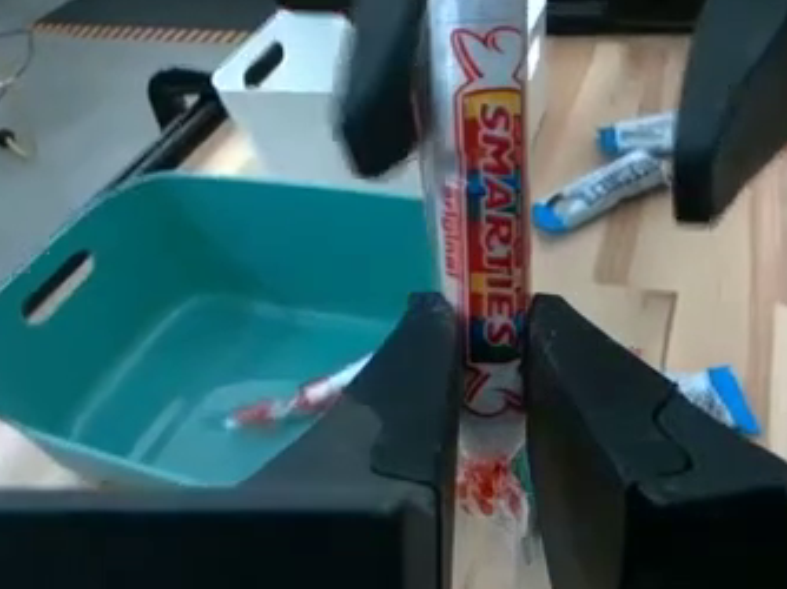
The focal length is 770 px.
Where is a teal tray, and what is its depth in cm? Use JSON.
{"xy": [222, 283], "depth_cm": 41.9}
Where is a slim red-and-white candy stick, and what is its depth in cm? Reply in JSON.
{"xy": [262, 411], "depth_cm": 34.8}
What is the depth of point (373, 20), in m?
0.102
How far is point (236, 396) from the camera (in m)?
0.368
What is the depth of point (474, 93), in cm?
9.3
